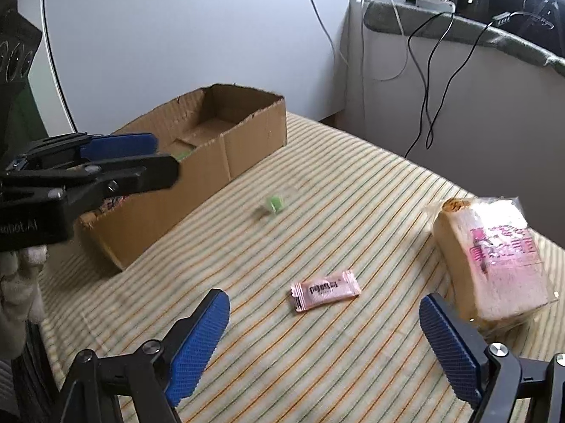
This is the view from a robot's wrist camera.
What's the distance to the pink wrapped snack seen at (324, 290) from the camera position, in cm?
about 18.3 cm

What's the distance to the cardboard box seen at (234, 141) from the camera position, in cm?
about 24.1 cm

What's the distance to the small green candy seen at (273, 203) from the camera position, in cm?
about 23.6 cm

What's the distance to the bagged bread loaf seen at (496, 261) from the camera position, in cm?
about 15.8 cm

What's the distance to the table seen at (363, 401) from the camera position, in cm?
about 13.3 cm

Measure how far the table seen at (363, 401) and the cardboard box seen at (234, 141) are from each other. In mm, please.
about 245 mm

